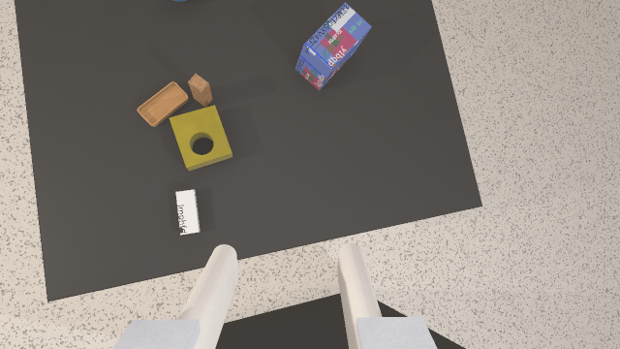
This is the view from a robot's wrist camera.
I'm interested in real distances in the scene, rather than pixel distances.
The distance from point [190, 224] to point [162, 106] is 19.0 centimetres.
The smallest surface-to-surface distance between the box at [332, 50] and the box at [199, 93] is 14.9 centimetres.
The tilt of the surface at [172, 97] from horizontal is 0 deg.
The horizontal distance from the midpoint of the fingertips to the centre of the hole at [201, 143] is 16.1 centimetres.
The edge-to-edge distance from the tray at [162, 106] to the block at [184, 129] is 1.3 centimetres.
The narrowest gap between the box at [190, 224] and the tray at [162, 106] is 10.8 centimetres.
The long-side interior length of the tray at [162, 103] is 6.9 centimetres.
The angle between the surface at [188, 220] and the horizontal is 0 deg.
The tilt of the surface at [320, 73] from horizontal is 90 deg.
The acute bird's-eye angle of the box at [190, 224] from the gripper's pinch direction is 82 deg.
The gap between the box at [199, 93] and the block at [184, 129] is 1.1 centimetres.
